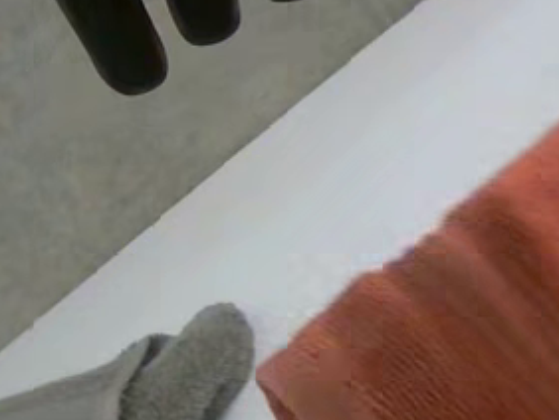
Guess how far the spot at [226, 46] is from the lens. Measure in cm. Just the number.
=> 66.4
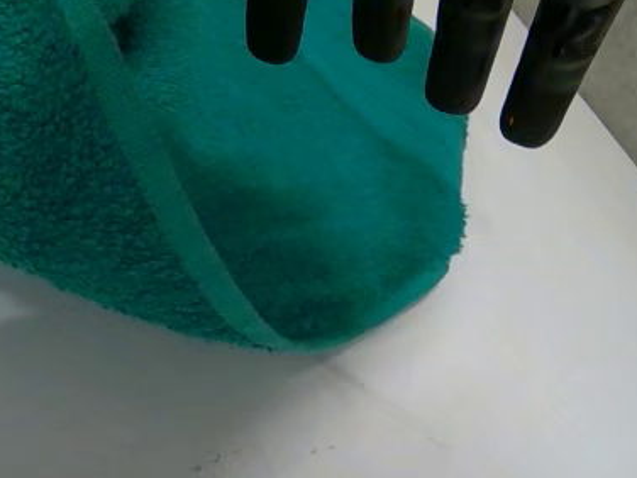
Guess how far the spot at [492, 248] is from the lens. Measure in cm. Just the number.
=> 33.4
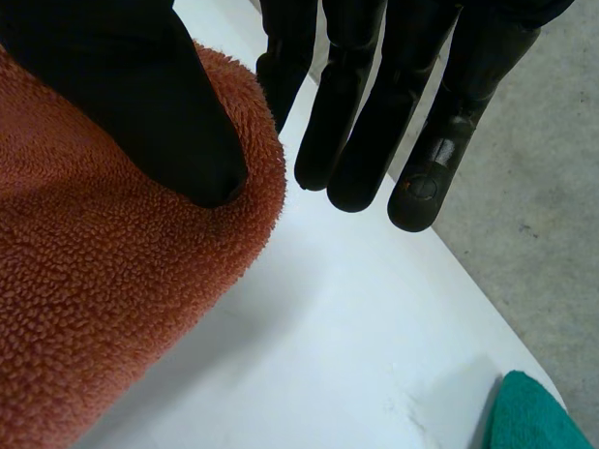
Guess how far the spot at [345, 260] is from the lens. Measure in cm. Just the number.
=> 33.2
